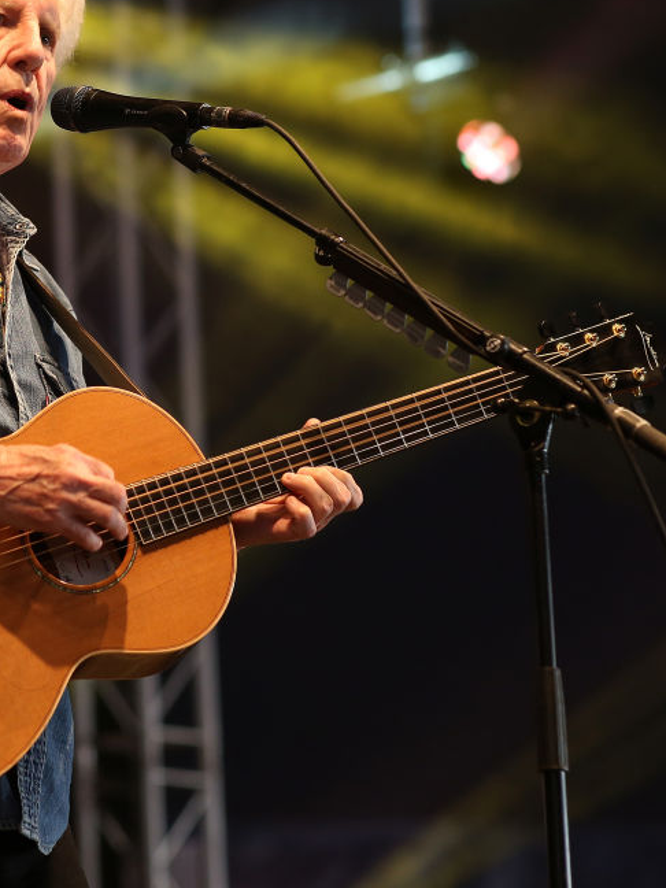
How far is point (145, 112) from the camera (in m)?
2.662
